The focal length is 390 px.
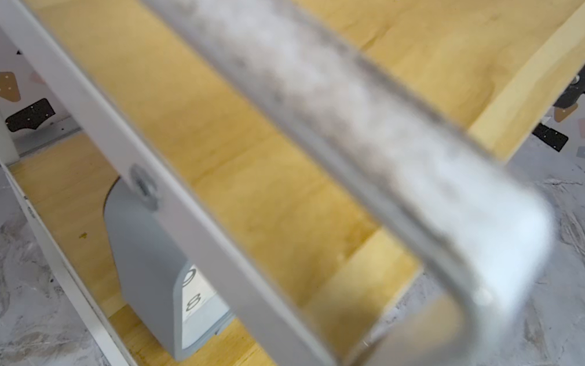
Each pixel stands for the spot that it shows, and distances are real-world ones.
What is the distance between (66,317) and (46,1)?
1.090 ft

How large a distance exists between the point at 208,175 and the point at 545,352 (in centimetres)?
52.6

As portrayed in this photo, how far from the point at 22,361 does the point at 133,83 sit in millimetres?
343

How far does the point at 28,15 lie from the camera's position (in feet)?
0.239

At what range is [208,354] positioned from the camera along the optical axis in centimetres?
20.3

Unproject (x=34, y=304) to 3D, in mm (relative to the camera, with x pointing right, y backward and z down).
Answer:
(-237, -324, 104)

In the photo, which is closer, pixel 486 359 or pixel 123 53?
pixel 123 53

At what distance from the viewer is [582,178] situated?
674 mm

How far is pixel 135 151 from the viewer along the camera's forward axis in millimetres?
63

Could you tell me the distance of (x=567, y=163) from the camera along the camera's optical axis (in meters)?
0.685

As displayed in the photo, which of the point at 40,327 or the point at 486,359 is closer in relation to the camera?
the point at 40,327

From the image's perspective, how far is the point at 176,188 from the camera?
59mm

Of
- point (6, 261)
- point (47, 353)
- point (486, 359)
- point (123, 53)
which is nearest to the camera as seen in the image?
point (123, 53)

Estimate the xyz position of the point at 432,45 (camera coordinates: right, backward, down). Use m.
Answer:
(0.035, -0.108, -0.033)

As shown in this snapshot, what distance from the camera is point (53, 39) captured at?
71 millimetres

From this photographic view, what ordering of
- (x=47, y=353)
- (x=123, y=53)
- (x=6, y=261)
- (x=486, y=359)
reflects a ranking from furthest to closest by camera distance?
(x=486, y=359) → (x=6, y=261) → (x=47, y=353) → (x=123, y=53)

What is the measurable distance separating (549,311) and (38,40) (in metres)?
0.576

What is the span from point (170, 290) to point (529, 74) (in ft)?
0.425

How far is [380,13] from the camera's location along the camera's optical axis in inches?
4.32

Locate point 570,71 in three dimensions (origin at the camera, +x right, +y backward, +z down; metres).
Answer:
(0.076, -0.124, -0.029)

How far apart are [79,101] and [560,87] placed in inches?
4.82

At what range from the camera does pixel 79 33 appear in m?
0.073
